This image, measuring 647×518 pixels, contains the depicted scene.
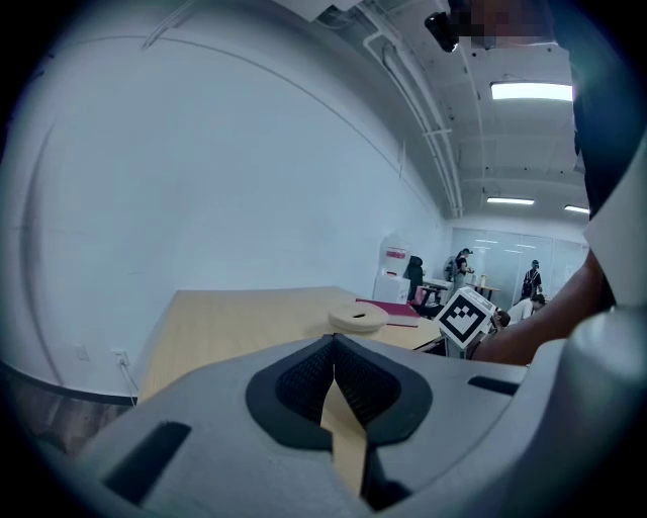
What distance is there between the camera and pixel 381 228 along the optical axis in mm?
1578

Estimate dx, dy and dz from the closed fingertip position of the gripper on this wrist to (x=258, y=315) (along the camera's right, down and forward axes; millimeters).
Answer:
(-268, 155, 417)

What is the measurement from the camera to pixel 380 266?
1630mm

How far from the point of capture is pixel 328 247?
1116mm

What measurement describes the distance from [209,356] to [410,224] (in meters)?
2.541

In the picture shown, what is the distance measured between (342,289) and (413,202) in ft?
6.581

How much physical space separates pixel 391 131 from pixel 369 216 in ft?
4.420

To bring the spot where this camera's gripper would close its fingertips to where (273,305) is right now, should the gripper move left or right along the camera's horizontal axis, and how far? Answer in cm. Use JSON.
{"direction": "left", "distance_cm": 25.0}

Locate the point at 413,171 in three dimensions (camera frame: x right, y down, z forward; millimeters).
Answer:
(1411, -1446, 2103)

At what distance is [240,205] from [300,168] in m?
0.450

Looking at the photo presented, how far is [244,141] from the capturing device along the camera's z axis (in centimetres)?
62.8

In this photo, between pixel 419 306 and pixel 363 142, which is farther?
pixel 419 306

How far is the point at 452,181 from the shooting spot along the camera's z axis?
237.7 cm

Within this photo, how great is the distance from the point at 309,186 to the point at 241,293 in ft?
2.503

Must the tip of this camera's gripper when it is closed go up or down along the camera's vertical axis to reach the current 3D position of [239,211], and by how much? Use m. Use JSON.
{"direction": "up", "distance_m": 0.296}

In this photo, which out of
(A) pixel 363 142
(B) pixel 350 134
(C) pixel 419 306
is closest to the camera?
(B) pixel 350 134

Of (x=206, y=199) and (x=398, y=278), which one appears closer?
(x=206, y=199)

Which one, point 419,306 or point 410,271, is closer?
point 419,306

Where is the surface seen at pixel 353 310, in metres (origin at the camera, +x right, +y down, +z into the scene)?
(0.087, 0.171, 0.500)

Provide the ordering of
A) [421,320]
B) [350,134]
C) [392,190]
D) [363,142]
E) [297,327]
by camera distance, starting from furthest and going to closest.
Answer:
[392,190] → [363,142] → [350,134] → [421,320] → [297,327]

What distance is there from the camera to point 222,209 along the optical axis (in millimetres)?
639

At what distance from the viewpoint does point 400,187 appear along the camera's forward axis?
1809 millimetres

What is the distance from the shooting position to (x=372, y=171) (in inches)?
53.57

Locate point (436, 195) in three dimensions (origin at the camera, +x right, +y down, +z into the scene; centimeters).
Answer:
(267.9, -158.3, 315.1)

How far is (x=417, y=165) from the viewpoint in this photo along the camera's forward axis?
218.9cm

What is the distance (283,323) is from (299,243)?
1.831 ft

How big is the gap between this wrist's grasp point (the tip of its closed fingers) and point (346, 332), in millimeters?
316
